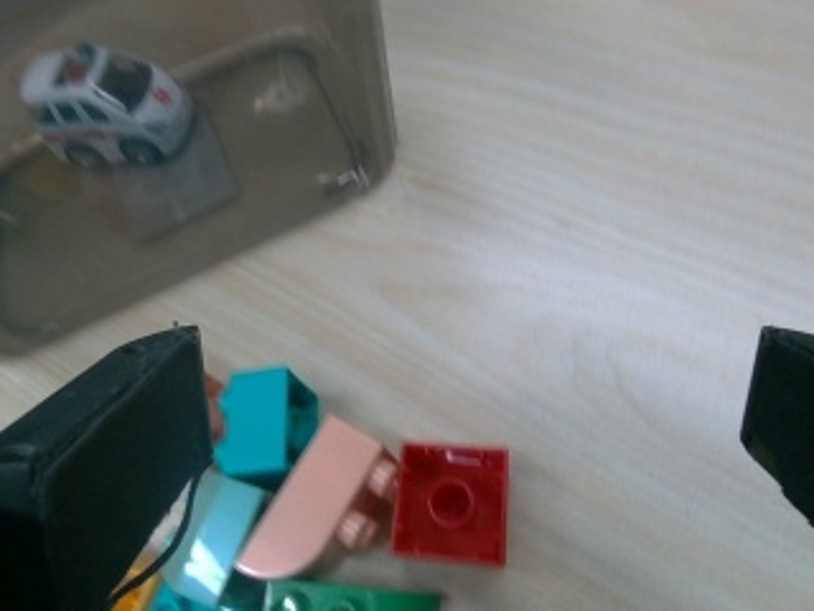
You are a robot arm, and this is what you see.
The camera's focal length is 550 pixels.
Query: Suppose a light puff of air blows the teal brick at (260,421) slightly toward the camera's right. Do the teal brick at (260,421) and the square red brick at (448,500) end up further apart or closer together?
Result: closer together
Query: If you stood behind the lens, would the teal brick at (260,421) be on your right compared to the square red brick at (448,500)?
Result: no
